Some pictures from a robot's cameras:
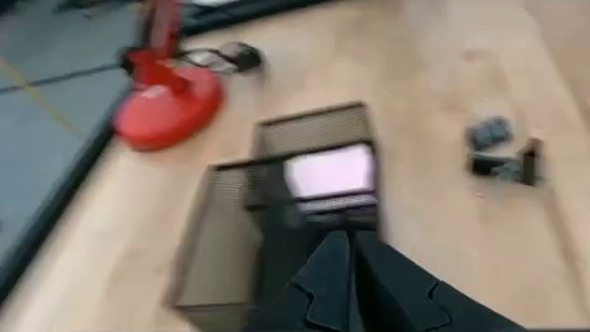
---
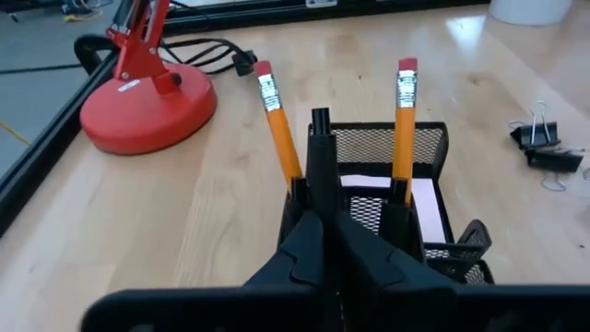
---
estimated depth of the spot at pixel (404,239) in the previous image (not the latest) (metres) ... 0.296
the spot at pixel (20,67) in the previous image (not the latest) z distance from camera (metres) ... 3.514
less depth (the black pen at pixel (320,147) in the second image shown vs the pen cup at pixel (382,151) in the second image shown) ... black pen
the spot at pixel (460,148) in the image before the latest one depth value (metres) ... 0.339
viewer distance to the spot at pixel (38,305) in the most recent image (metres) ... 0.205
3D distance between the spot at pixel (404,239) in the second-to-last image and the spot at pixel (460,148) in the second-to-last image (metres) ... 0.103
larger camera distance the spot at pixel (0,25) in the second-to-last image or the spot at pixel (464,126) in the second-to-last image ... spot at pixel (0,25) in the second-to-last image
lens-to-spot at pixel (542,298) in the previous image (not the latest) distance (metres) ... 0.236
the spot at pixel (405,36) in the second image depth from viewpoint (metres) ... 0.422
